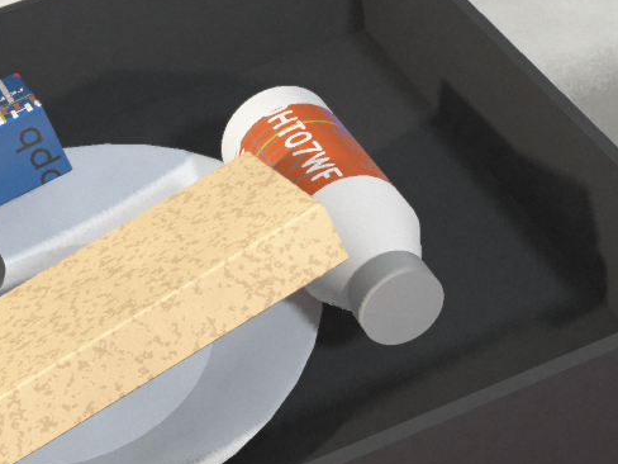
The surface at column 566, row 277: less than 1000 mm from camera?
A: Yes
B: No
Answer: A
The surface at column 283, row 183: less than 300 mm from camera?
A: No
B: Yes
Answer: A
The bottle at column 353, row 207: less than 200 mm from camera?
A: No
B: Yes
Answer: A
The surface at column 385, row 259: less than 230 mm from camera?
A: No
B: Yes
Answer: A
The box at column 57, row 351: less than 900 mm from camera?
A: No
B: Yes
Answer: B
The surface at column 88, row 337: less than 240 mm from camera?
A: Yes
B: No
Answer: B
